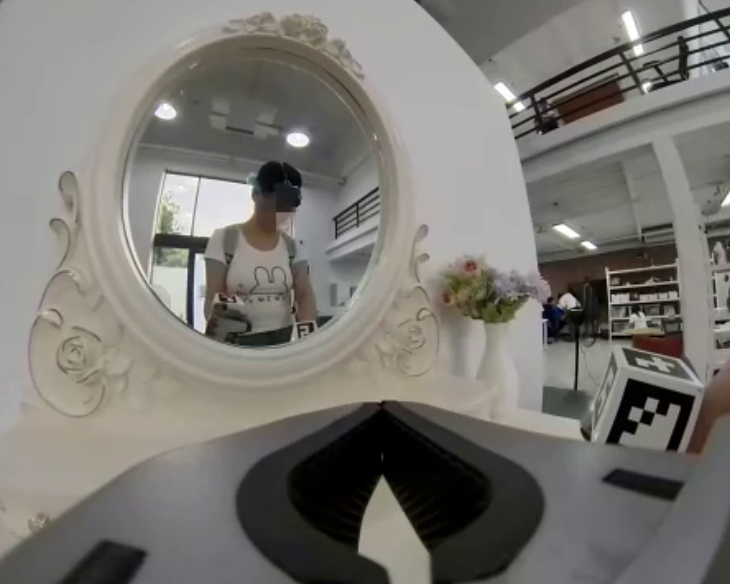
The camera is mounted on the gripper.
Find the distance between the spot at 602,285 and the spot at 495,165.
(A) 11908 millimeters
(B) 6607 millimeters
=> (B)
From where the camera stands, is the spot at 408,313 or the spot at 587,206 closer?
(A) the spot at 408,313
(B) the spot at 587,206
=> (A)
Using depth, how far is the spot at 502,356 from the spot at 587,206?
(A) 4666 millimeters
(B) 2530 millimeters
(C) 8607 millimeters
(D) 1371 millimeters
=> (A)
